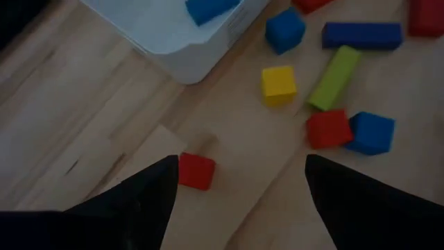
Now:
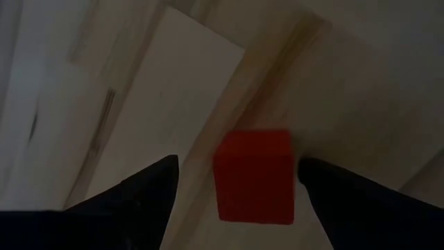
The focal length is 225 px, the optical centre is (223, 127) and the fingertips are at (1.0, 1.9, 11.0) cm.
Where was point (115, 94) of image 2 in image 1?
[125, 155]
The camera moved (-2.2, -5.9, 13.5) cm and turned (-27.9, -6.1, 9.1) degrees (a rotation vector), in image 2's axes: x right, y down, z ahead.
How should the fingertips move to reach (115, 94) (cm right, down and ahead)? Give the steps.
Match in image 1: (125, 155)
Lens distortion: small
With the camera's turn undone = (125, 155) rotated by (27.9, 6.1, -9.1) degrees = (146, 57)
Parallax in y = 57 - 94 = -37 px
Pixels from centre = 57 - 127 = -70 px
Depth = (focal length * move down - pixels from centre * move ahead) / parallax = (225 * (-5.9) - (-70) * 13.5) / (-37) = (-1327.5 - (-945)) / (-37) = -382.5 / (-37) = 10.3 cm
Right of the camera = (x - centre x) * depth / focal length = (115 - 223) * 10.3 / 225 = -4.9 cm
Down from the camera = (y - centre y) * depth / focal length = (94 - 127) * 10.3 / 225 = -1.5 cm
Offset = (right, down, depth) - fingertips = (-4.9, -1.5, 10.3) - (1.0, 1.9, 11.0) = (-5.9, -3.4, -0.7) cm
Is that point where the fingertips would close? no
